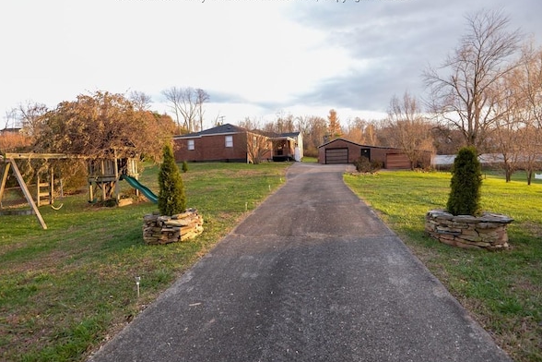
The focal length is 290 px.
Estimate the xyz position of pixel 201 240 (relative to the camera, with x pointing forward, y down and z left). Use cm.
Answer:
(623, 128, 150)

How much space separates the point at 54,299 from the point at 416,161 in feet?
114

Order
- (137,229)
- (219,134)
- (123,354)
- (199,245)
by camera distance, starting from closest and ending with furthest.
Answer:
1. (123,354)
2. (199,245)
3. (137,229)
4. (219,134)

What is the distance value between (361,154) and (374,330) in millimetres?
33662

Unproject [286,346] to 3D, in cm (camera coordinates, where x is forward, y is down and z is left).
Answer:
(278, 158, -14)

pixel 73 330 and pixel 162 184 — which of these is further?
pixel 162 184

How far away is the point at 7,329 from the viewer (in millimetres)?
3144

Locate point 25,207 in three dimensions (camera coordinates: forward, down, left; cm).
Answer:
(1228, 113, 1060)

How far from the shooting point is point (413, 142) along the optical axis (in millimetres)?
32357

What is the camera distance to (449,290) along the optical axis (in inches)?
153

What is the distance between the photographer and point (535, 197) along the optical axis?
12.9 m

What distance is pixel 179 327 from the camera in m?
3.13

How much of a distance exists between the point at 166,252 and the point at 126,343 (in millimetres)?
2734

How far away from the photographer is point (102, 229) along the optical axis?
771 centimetres

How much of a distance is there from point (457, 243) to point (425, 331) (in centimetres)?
335

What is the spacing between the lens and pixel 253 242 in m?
6.07

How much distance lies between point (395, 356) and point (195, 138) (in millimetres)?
32099

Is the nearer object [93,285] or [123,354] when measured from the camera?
[123,354]

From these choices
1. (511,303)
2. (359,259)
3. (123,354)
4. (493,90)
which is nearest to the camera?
(123,354)

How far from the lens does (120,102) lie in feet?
37.2

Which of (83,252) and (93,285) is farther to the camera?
(83,252)

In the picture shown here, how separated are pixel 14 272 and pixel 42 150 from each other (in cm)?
791

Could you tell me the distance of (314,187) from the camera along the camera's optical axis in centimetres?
1424
